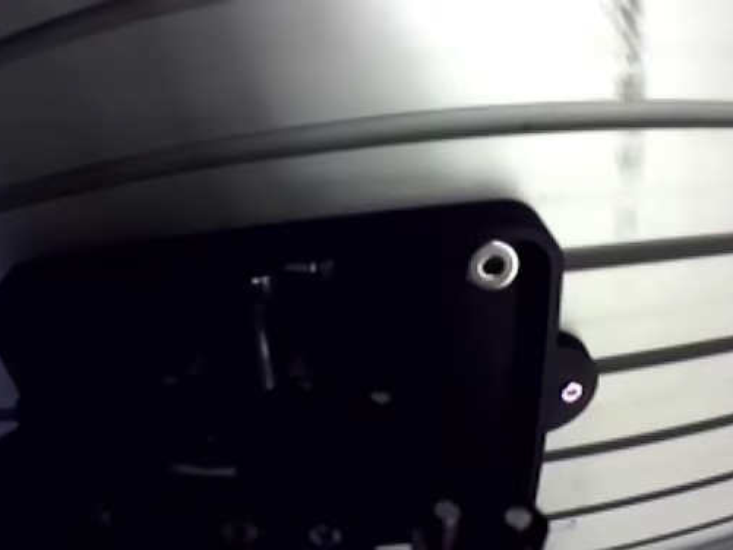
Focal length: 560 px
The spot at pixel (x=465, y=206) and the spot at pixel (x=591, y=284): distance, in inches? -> Best guess: 2 inches.
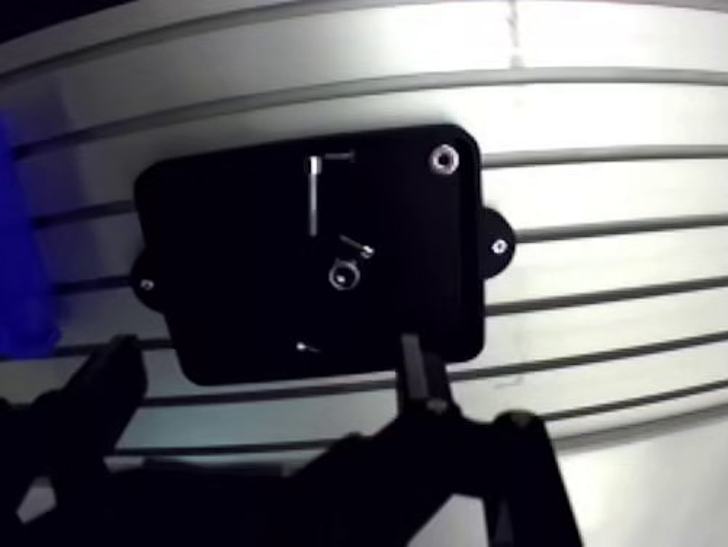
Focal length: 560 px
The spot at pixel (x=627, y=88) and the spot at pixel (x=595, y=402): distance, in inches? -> Best guess: 9 inches.
